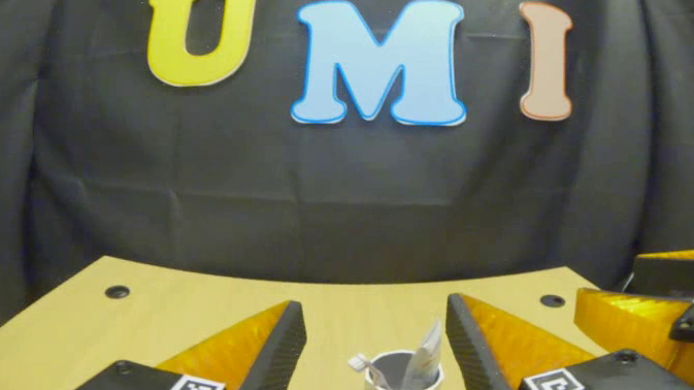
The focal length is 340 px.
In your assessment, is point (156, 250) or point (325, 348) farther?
point (156, 250)

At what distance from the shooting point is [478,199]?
669 millimetres

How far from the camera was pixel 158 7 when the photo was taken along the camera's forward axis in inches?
20.88

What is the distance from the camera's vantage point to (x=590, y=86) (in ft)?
1.74

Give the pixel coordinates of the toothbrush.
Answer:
[363,363]

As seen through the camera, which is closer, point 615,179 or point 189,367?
point 189,367

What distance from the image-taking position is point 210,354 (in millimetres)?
96

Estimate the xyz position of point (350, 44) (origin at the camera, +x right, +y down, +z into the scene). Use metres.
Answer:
(0.003, -0.321, 0.566)

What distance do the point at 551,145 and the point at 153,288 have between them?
894mm

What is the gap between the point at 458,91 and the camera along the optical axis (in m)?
0.59

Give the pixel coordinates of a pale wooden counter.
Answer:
(323,319)

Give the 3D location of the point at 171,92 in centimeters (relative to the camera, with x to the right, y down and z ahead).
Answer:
(-37.5, -23.5, 59.5)

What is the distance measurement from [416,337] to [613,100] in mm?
662

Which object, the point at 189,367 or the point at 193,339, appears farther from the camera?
the point at 193,339

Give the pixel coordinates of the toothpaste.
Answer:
(426, 360)

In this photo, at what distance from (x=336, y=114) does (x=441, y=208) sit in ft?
1.02

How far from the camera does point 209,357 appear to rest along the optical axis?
94 millimetres

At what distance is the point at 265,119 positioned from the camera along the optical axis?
616 mm

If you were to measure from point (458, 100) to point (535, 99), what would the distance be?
0.18m

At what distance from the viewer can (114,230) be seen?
67.9 cm
